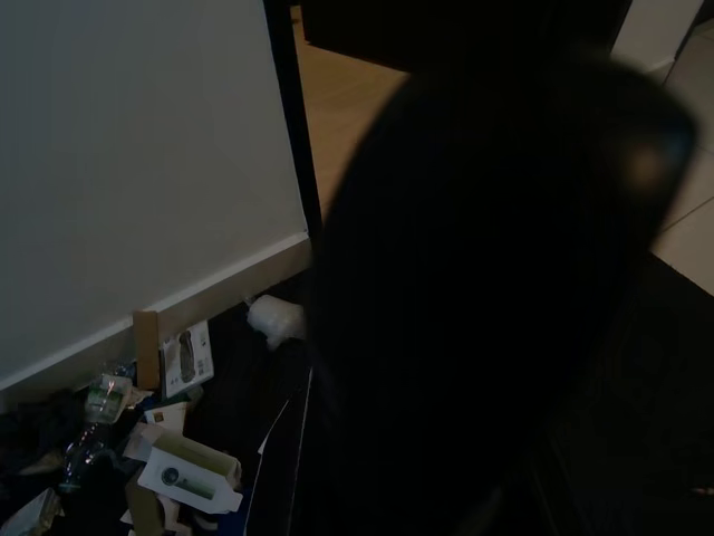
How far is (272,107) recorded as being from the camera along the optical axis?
625 mm

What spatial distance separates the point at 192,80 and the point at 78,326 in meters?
0.427

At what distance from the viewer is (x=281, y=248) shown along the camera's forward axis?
2.772 feet

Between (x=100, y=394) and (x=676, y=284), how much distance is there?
1.046 meters

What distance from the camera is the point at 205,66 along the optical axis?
0.531 metres

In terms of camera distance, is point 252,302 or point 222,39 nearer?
point 222,39

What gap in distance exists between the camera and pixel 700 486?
0.629 metres

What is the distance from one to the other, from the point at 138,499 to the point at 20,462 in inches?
7.06

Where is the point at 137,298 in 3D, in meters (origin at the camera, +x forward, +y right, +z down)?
(0.731, -0.348, 0.062)

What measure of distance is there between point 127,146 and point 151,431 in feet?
1.335

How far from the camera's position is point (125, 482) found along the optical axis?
0.636 metres

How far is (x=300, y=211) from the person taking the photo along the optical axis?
814mm

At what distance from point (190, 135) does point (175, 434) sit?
43.2 centimetres

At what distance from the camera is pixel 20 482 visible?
644 millimetres

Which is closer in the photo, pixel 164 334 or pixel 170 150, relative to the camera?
pixel 170 150

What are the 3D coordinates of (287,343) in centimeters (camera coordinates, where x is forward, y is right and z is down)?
(79.2, -11.4, 14.5)

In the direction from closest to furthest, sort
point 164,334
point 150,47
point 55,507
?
point 150,47 → point 55,507 → point 164,334

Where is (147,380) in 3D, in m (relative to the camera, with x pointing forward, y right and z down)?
(0.756, -0.344, 0.201)

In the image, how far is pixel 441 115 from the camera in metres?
0.103

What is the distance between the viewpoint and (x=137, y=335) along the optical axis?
2.465 feet

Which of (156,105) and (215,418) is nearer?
(156,105)

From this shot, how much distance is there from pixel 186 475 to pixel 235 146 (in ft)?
1.538

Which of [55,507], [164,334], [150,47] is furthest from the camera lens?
[164,334]
